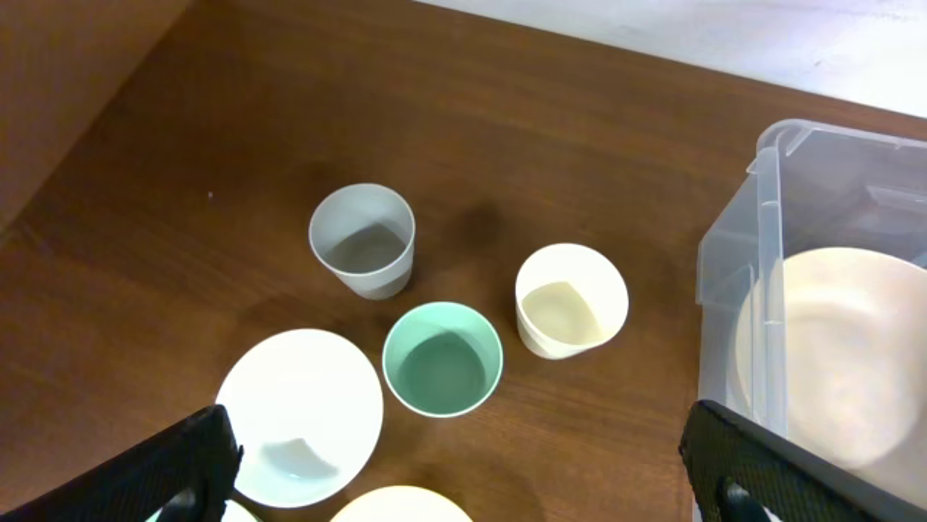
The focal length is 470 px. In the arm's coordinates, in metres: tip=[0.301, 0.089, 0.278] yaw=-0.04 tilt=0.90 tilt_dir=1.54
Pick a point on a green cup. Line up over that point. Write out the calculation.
Green cup: pixel (442, 350)
Going straight down, the gripper lands at: (464, 468)
Error right in the image ≈ -0.019 m
Error up in the image ≈ 0.088 m
Image right, in the arm's axes = (cos(yaw), sin(yaw)) = (cos(-0.04), sin(-0.04)) = (0.999, -0.040)
Image up, in the arm's axes = (-sin(yaw), cos(yaw)) = (0.040, 0.999)
Move = error right × image right + error up × image up = -0.019 × (0.999, -0.040) + 0.088 × (0.040, 0.999) = (-0.015, 0.089) m
Goal = tip + move = (0.301, 0.089) + (-0.015, 0.089) = (0.286, 0.178) m
Distance to move = √((-0.015)² + 0.089²) = 0.090 m
Already lined up (within 0.02 m)? 0.090 ≥ 0.02, so no
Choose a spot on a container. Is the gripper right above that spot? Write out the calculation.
Container: pixel (832, 193)
Going straight down, the gripper lands at: (464, 468)
Error right in the image ≈ 0.284 m
Error up in the image ≈ 0.195 m
Image right, in the arm's axes = (cos(yaw), sin(yaw)) = (cos(-0.04), sin(-0.04)) = (0.999, -0.040)
Image up, in the arm's axes = (-sin(yaw), cos(yaw)) = (0.040, 0.999)
Move = error right × image right + error up × image up = 0.284 × (0.999, -0.040) + 0.195 × (0.040, 0.999) = (0.292, 0.183) m
Goal = tip + move = (0.301, 0.089) + (0.292, 0.183) = (0.593, 0.272) m
Distance to move = √(0.292² + 0.183²) = 0.345 m
Lined up (within 0.02 m)? 0.345 ≥ 0.02, so no
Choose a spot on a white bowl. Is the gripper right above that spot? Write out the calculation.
White bowl: pixel (300, 393)
Going straight down, the gripper lands at: (464, 468)
Error right in the image ≈ -0.132 m
Error up in the image ≈ 0.053 m
Image right, in the arm's axes = (cos(yaw), sin(yaw)) = (cos(-0.04), sin(-0.04)) = (0.999, -0.040)
Image up, in the arm's axes = (-sin(yaw), cos(yaw)) = (0.040, 0.999)
Move = error right × image right + error up × image up = -0.132 × (0.999, -0.040) + 0.053 × (0.040, 0.999) = (-0.130, 0.058) m
Goal = tip + move = (0.301, 0.089) + (-0.130, 0.058) = (0.171, 0.147) m
Distance to move = √((-0.130)² + 0.058²) = 0.142 m
Lined up (within 0.02 m)? 0.142 ≥ 0.02, so no
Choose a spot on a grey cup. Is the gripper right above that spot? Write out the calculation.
Grey cup: pixel (362, 225)
Going straight down, the gripper lands at: (464, 468)
Error right in the image ≈ -0.088 m
Error up in the image ≈ 0.187 m
Image right, in the arm's axes = (cos(yaw), sin(yaw)) = (cos(-0.04), sin(-0.04)) = (0.999, -0.040)
Image up, in the arm's axes = (-sin(yaw), cos(yaw)) = (0.040, 0.999)
Move = error right × image right + error up × image up = -0.088 × (0.999, -0.040) + 0.187 × (0.040, 0.999) = (-0.080, 0.190) m
Goal = tip + move = (0.301, 0.089) + (-0.080, 0.190) = (0.221, 0.279) m
Distance to move = √((-0.080)² + 0.190²) = 0.206 m
Lined up (within 0.02 m)? 0.206 ≥ 0.02, so no
